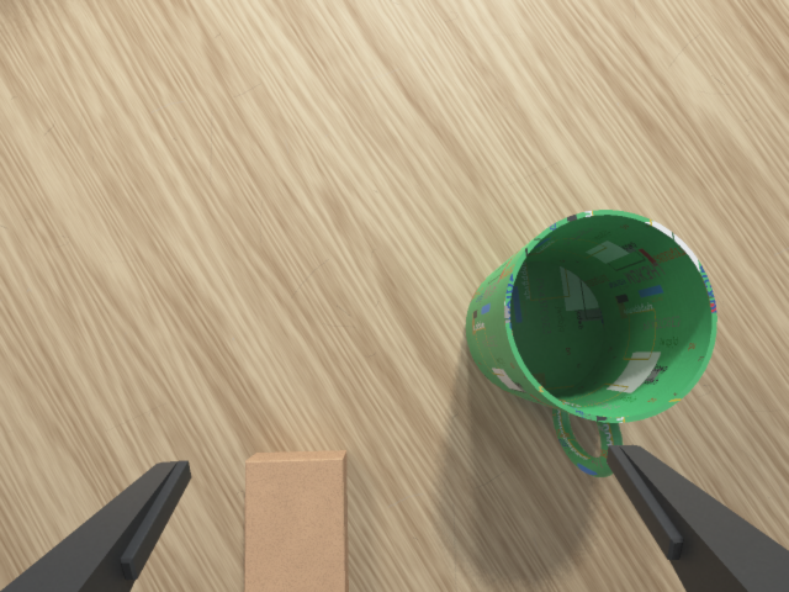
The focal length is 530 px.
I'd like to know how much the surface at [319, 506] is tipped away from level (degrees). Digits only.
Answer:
0
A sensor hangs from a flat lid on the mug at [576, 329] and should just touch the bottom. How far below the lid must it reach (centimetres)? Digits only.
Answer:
11.9
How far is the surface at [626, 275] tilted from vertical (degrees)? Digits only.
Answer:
0
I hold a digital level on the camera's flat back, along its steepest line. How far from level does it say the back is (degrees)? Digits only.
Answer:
7
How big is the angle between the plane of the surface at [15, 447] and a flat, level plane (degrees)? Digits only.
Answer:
0
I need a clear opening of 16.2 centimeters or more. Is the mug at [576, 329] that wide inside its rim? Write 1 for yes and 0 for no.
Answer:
0
